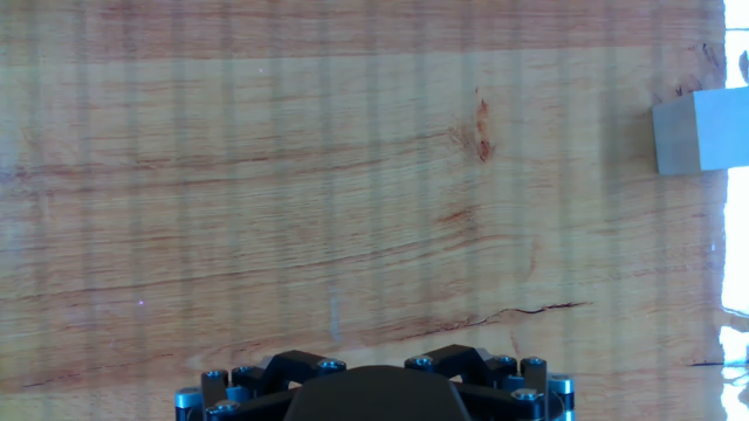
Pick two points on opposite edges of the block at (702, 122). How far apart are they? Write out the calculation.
Real span ≈ 5.9 cm
Edge pixels: (699, 91), (707, 170)
Apparent span = √((707 - 699)² + (170 - 91)²) = 79 px
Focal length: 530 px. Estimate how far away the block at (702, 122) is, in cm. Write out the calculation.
Distance = focal length × real span / apparent span = 530 × 5.9 / 79 = 39.6 cm
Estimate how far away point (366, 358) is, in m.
0.450
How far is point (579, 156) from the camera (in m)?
0.451
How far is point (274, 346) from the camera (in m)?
0.448
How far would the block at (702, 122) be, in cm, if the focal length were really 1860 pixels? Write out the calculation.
Distance = focal length × real span / apparent span = 1860 × 5.9 / 79 = 138.9 cm
